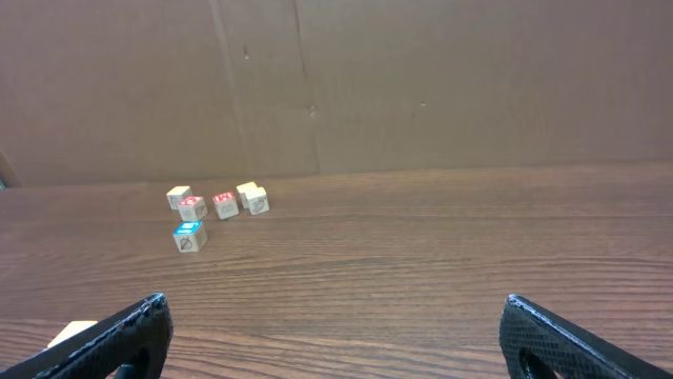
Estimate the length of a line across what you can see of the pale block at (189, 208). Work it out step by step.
Real size: about 4.2 cm
Edges: (178, 208), (206, 208)
Apparent size = 206 - 178 = 28 px
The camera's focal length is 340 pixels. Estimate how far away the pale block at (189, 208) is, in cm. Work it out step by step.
Distance = focal length * real size / apparent size = 340 * 4.2 / 28 = 51.0 cm
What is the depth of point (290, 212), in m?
0.535
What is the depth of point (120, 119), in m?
0.691
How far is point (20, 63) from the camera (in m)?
0.678
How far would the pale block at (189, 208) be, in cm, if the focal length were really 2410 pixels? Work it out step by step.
Distance = focal length * real size / apparent size = 2410 * 4.2 / 28 = 361.5 cm
